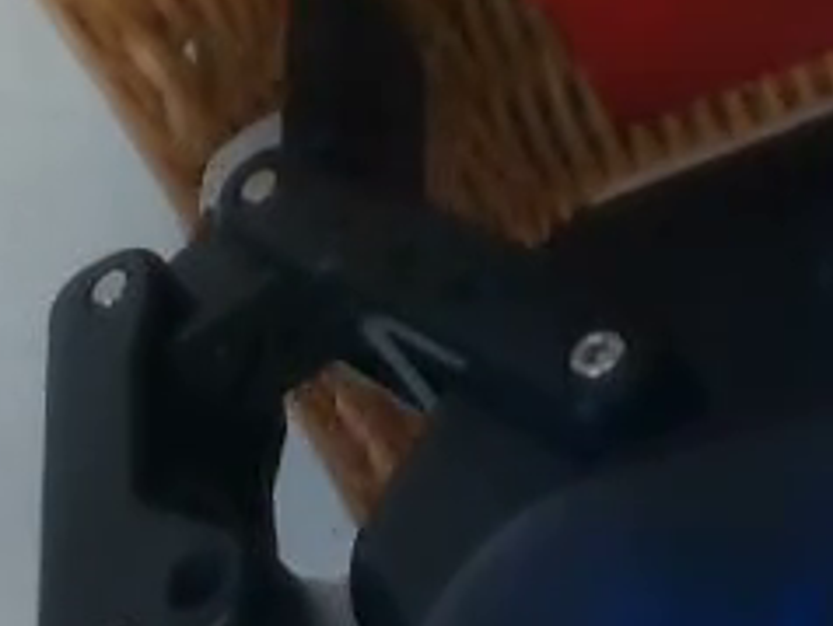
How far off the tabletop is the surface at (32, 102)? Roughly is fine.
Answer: About 0.00 meters.
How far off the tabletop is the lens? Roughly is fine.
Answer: About 0.27 meters.
